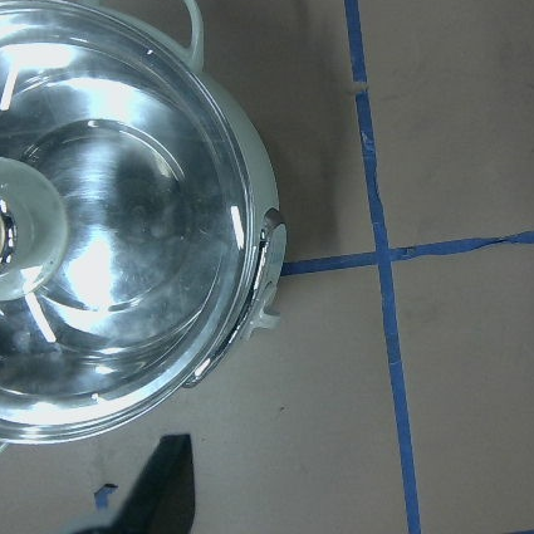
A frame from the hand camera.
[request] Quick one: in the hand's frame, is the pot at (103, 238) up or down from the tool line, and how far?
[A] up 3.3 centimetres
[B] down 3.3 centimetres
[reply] A
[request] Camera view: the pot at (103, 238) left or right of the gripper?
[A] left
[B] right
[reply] A
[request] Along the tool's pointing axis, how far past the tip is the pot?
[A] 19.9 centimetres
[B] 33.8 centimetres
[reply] A
